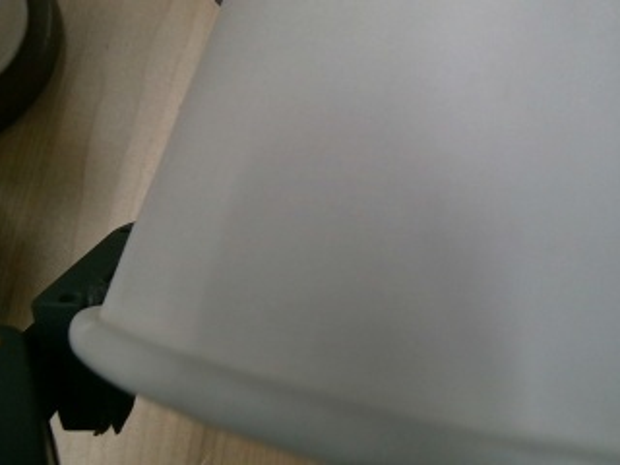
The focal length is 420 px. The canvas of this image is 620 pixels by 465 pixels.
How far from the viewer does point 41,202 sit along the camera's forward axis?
15.9 centimetres

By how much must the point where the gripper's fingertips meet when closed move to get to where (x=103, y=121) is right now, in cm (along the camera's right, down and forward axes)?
(-9.2, -4.7, 5.7)

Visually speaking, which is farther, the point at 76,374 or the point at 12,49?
the point at 12,49

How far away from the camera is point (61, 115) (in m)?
0.17

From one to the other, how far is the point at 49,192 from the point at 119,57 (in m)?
0.06

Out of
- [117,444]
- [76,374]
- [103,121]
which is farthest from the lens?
[103,121]

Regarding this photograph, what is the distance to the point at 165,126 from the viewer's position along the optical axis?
17.3 cm

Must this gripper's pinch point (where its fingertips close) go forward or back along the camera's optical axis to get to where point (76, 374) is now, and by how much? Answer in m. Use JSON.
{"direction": "back", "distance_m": 0.040}

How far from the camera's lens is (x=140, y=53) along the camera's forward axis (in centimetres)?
17.7

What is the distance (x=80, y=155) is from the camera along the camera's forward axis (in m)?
0.17

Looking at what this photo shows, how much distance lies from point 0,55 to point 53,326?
0.435 ft

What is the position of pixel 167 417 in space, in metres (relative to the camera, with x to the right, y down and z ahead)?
(-0.052, 0.067, 0.151)

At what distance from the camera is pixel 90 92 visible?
0.560ft

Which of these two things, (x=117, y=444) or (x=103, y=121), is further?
(x=103, y=121)

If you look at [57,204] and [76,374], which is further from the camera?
[57,204]

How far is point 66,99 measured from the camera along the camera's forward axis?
16.8 cm

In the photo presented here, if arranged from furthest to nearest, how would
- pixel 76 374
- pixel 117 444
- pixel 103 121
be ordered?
pixel 103 121
pixel 117 444
pixel 76 374

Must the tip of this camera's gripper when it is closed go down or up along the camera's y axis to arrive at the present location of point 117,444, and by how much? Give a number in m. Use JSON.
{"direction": "down", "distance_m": 0.073}

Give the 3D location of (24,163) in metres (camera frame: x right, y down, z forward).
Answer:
(-0.112, -0.027, 0.161)

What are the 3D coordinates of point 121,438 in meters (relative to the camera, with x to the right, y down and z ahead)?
(-0.067, 0.073, 0.147)

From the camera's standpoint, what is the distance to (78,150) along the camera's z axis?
16.5cm

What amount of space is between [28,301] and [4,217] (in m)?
0.03

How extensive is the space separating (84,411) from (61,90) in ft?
0.47

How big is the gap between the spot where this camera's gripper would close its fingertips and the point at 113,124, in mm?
115

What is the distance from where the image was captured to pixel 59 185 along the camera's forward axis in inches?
6.35

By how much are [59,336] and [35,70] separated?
0.14 meters
